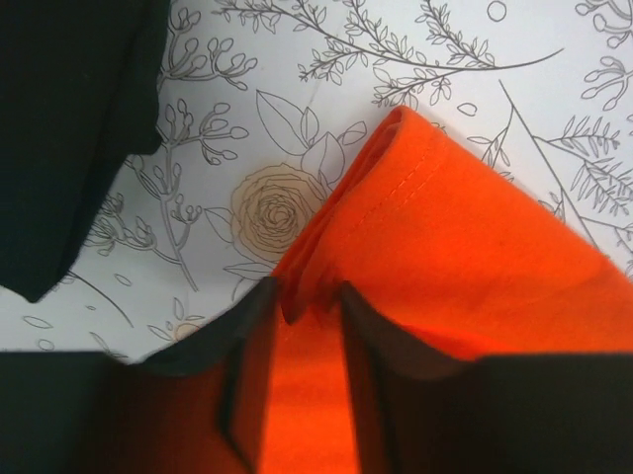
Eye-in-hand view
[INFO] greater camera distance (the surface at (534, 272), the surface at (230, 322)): The surface at (534, 272)
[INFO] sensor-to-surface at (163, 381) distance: 4.3 cm
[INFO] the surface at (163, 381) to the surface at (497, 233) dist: 13.1 cm
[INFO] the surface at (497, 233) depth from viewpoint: 14.1 cm
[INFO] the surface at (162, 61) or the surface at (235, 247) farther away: The surface at (235, 247)
